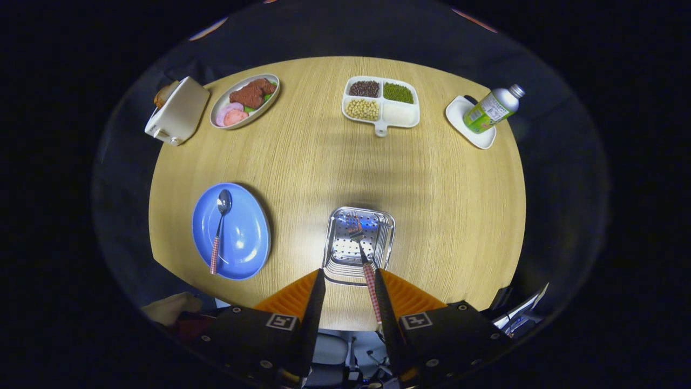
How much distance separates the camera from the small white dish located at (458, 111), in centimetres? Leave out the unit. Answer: 29
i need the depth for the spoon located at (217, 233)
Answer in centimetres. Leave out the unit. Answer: 27
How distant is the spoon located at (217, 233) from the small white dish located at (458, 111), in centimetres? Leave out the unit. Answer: 59
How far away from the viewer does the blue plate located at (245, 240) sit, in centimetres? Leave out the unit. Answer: 28
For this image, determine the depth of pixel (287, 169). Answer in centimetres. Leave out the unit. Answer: 30
